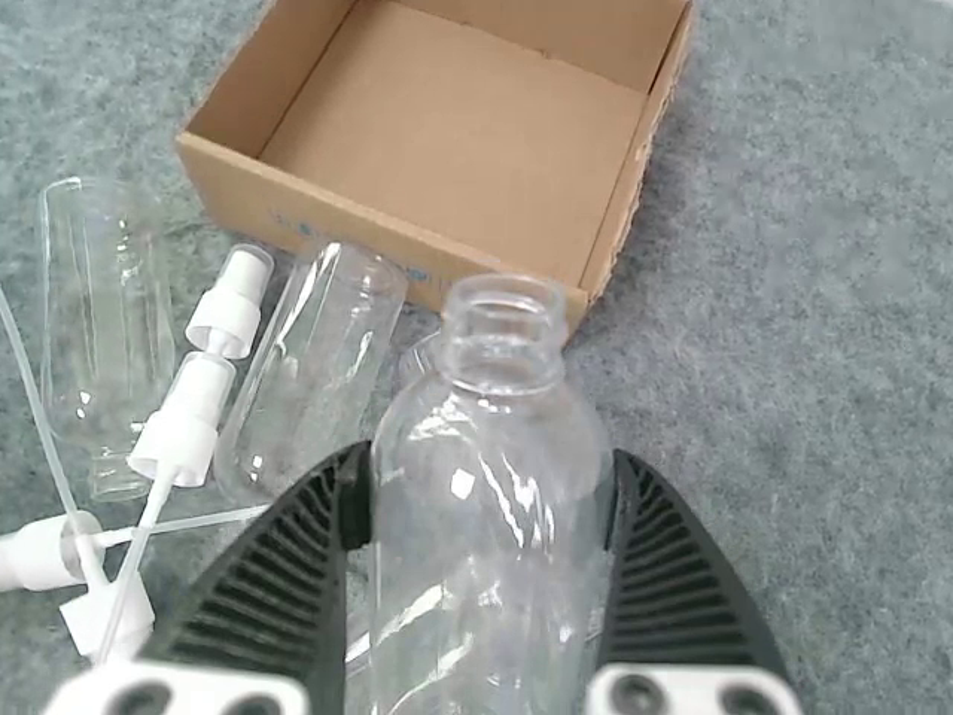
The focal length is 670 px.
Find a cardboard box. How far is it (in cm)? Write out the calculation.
Pixel: (298, 200)
Edge pixels: (201, 107), (645, 166)
Span in the image = sqrt((645 - 201)^2 + (166 - 107)^2) = 448 px
Actual span: about 17.2 cm
Depth = focal length * actual span / span in the image = 670 * 17.2 / 448 = 25.7 cm
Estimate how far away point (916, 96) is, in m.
0.36
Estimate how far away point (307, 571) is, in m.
0.10
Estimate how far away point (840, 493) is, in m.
0.27
